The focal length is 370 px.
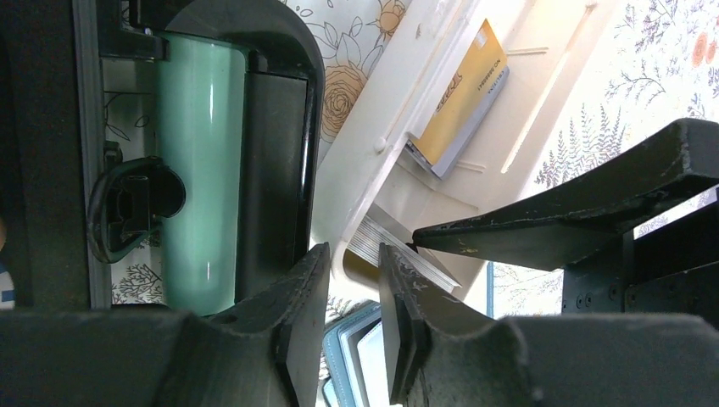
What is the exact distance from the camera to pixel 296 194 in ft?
0.445

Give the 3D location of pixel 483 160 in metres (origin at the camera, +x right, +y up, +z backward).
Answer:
(0.077, 0.029, -0.230)

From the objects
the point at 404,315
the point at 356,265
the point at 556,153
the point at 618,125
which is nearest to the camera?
the point at 404,315

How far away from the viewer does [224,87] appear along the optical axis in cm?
12.3

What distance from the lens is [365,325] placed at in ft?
0.775

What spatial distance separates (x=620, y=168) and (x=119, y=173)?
159 millimetres

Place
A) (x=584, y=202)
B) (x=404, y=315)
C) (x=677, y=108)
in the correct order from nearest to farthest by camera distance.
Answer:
(x=404, y=315)
(x=584, y=202)
(x=677, y=108)

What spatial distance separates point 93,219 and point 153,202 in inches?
1.13

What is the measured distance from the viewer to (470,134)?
0.233 meters

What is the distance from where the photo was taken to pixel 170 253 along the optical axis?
0.474 ft

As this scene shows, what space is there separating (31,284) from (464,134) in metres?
0.214

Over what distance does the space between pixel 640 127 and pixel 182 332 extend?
50.5cm

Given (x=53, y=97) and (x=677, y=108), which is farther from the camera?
(x=677, y=108)

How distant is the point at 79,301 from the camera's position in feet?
0.358

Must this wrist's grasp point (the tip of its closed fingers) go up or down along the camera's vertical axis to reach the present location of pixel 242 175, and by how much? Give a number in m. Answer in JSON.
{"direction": "up", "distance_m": 0.030}

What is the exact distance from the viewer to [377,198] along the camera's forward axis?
227 mm

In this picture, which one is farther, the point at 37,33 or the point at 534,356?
the point at 37,33

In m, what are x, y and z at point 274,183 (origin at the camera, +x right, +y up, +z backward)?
(-0.031, 0.009, -0.131)

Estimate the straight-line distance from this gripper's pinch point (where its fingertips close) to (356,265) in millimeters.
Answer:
21

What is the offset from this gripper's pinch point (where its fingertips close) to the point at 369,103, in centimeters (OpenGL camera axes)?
(0.6, 7.2, -3.6)

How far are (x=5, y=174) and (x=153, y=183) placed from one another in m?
0.037

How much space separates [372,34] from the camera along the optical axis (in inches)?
7.75

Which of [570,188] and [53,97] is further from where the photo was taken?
[570,188]

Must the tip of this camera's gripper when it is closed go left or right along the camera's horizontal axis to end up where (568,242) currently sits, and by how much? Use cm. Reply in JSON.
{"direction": "right", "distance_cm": 8.7}

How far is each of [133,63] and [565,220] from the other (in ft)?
0.584

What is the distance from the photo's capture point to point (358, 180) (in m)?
0.158

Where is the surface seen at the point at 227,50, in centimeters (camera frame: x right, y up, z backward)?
(-4.4, 5.2, -12.0)
